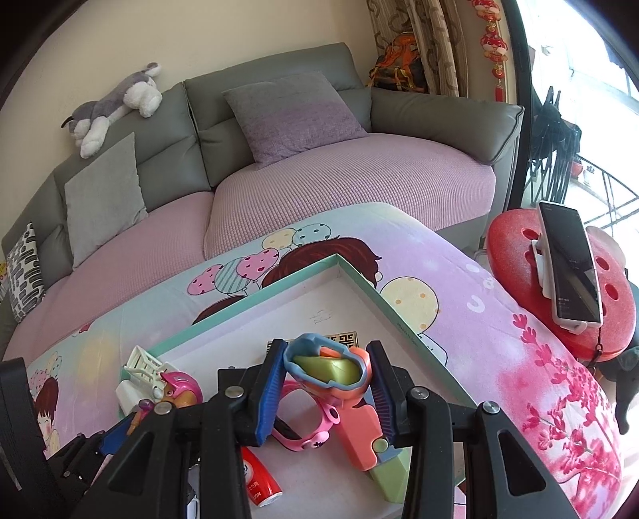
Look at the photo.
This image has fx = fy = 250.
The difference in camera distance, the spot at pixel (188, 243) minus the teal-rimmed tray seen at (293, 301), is 226 mm.
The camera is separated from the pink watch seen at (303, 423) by 170 mm.
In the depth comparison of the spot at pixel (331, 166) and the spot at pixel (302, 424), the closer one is the spot at pixel (302, 424).
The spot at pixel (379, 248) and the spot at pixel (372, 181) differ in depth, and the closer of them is the spot at pixel (379, 248).
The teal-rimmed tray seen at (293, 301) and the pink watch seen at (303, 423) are 129 mm apart.
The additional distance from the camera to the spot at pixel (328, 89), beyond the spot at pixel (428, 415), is 660 mm.
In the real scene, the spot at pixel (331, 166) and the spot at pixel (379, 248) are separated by 365 mm, point to point.
